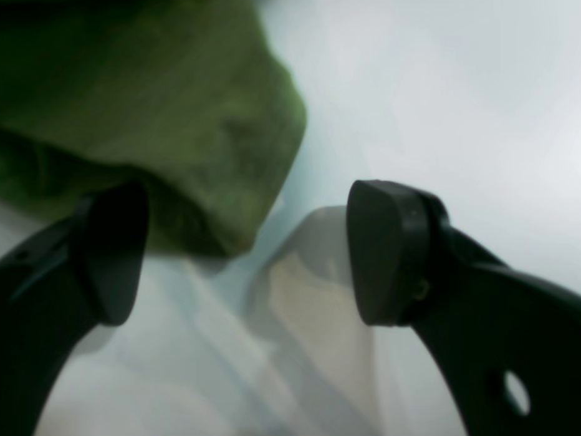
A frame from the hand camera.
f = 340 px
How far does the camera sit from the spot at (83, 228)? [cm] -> 7
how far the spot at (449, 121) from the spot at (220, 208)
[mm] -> 79
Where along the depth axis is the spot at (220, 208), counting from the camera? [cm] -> 9
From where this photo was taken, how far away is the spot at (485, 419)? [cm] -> 7
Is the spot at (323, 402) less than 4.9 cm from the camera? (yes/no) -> no
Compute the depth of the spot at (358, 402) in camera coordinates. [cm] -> 11
